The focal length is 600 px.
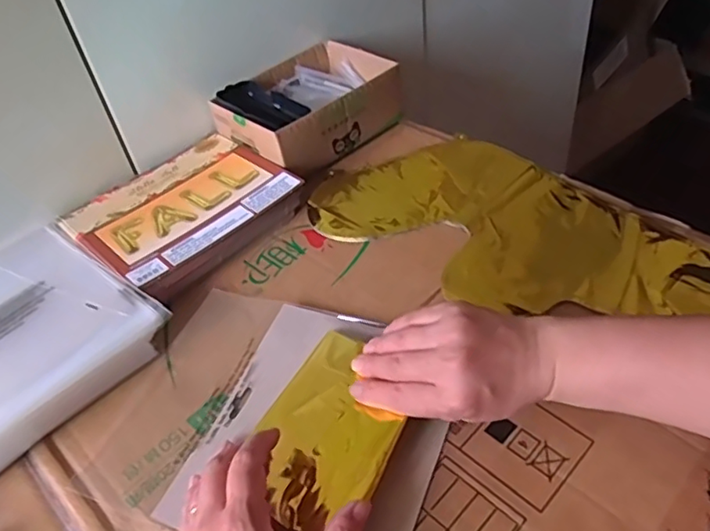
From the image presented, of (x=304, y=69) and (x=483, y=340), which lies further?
(x=304, y=69)

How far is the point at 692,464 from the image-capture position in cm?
39.5

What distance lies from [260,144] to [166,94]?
15.8 cm

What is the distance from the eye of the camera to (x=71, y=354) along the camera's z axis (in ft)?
1.593

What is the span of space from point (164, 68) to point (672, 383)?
62.6 cm

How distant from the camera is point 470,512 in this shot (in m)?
0.383

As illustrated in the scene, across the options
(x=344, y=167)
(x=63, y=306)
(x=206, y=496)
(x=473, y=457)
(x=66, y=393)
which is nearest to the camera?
(x=206, y=496)

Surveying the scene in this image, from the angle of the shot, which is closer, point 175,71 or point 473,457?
point 473,457

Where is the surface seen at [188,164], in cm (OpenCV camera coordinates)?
(-18.4, -11.2, 66.5)

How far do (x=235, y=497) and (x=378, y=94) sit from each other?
0.489m

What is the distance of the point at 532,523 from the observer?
0.376 meters

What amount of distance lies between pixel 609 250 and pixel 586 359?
0.614ft

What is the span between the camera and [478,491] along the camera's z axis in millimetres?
393

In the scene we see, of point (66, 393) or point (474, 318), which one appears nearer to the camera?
point (474, 318)

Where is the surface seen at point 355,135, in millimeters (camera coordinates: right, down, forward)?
(0, -149, 685)

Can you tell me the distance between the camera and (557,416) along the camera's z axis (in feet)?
1.391

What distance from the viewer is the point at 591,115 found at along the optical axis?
1783 millimetres

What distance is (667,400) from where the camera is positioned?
367mm

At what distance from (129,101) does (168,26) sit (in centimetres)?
10.4

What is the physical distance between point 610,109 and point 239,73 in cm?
139.5

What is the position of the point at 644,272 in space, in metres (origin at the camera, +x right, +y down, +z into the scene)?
(0.246, 0.006, 0.509)

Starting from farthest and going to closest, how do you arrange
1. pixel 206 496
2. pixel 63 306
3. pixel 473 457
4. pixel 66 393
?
pixel 63 306 → pixel 66 393 → pixel 473 457 → pixel 206 496

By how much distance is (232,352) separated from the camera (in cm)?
49.5
